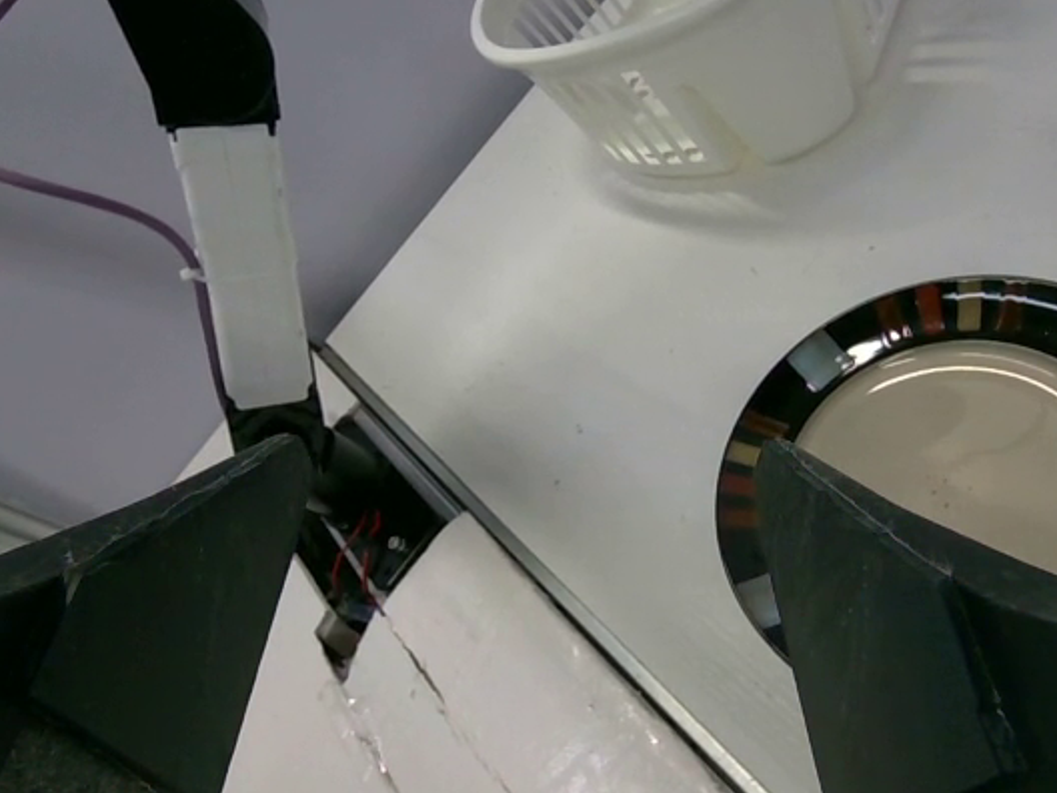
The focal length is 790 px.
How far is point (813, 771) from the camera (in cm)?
34.5
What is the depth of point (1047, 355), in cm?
36.5
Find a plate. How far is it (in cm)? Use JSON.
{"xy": [1009, 409], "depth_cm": 36.8}
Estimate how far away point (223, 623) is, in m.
0.114
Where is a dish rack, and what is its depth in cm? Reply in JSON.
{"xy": [703, 41], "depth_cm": 45.6}
